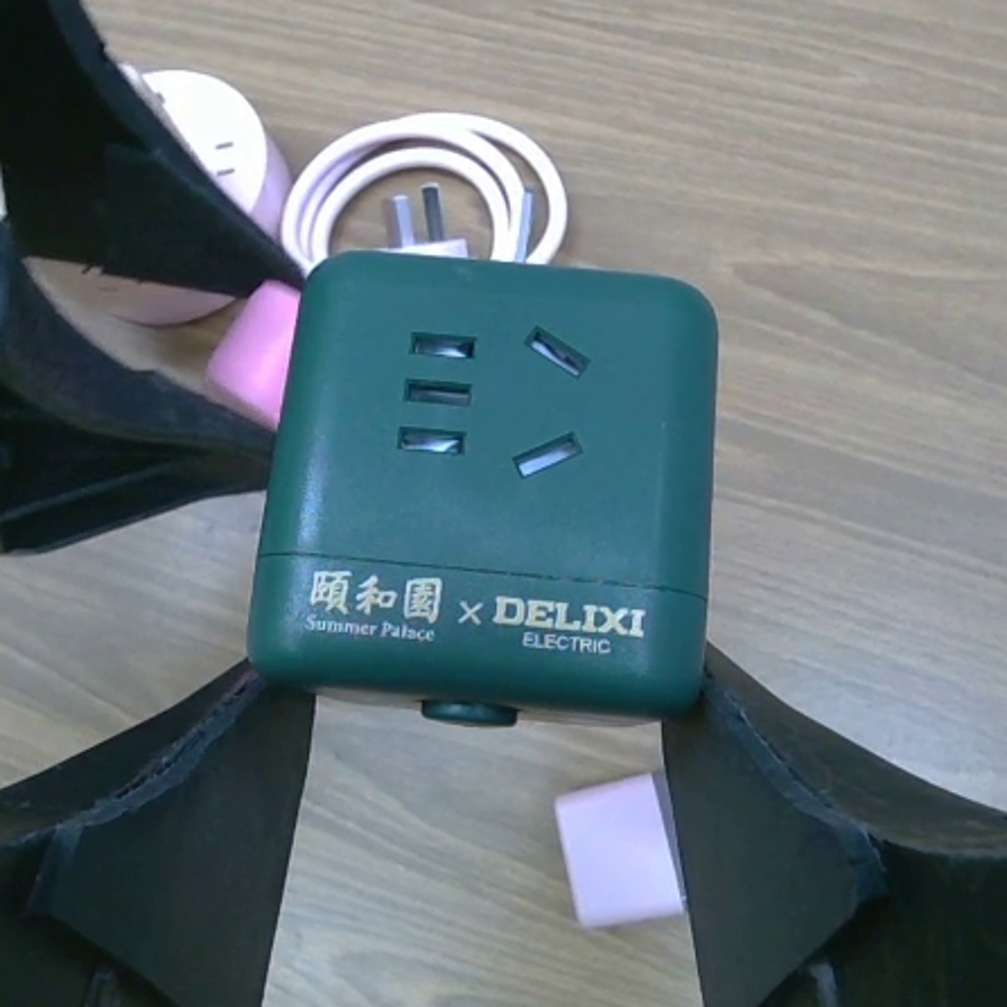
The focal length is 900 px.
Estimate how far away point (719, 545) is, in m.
0.312
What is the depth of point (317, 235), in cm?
35.7
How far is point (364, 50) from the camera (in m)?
0.389
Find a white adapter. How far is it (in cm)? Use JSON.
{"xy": [215, 123], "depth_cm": 35.1}
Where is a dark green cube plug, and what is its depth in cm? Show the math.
Pixel: (486, 540)
Edge pixels: (470, 721), (506, 264)
Size in the image = √((506 − 470)² + (721 − 264)²) = 458 px
True size ≈ 5.9 cm
Depth = focal length × true size ÷ size in the image = 900 × 5.9 ÷ 458 = 11.6 cm
